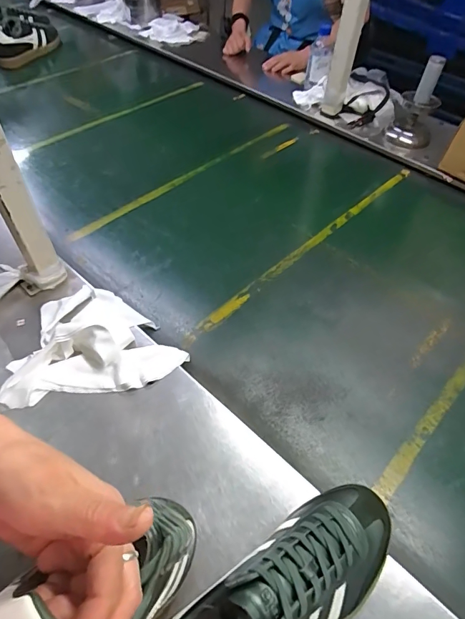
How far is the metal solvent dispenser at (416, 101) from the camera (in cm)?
101.2
